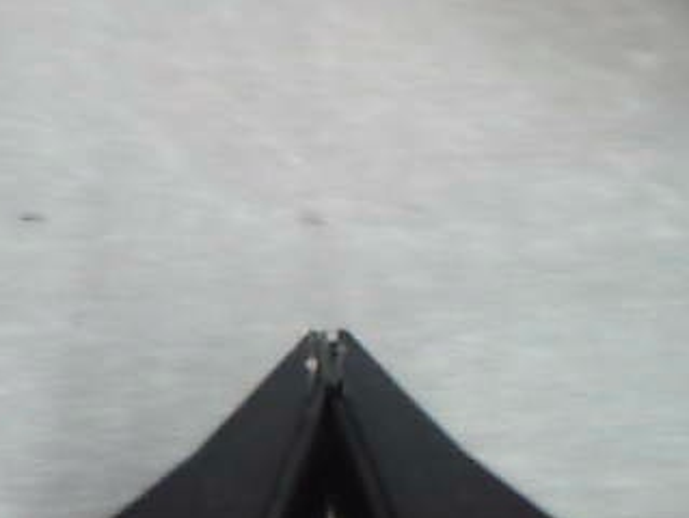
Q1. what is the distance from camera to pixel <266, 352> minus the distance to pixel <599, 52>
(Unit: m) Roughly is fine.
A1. about -0.09m

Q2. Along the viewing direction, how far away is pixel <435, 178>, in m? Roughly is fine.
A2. about 0.28m

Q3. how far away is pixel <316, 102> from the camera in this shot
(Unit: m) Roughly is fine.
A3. about 0.29m

